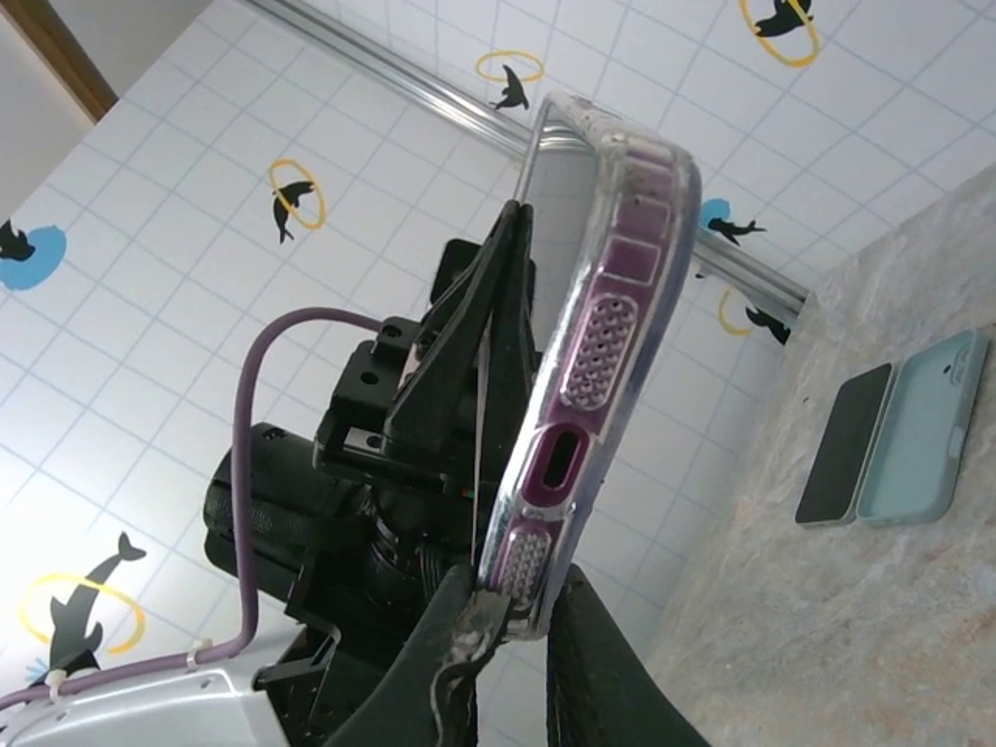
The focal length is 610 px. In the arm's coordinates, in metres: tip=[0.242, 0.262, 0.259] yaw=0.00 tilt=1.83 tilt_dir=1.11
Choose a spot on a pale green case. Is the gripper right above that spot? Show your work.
Pale green case: at (925, 428)
Going straight down, the gripper lands: right of the image
Offset right in the image ≈ 0.161 m (as if seen from straight overhead; perspective puts the point's pixel left of the landing spot)
Offset up in the image ≈ 0.337 m
Image right, in the arm's axes = (cos(yaw), sin(yaw)) = (cos(0.00), sin(0.00)) = (1.000, 0.000)
Image up, in the arm's axes = (-sin(yaw), cos(yaw)) = (0.000, 1.000)
Move = offset right × image right + offset up × image up = 0.161 × (1.000, 0.000) + 0.337 × (0.000, 1.000) = (0.161, 0.337) m
New position = tip + move = (0.242, 0.262) + (0.161, 0.337) = (0.403, 0.599) m
Distance to move = √(0.161² + 0.337²) = 0.373 m
Lined up (within 0.02 m)? 0.373 ≥ 0.02, so no
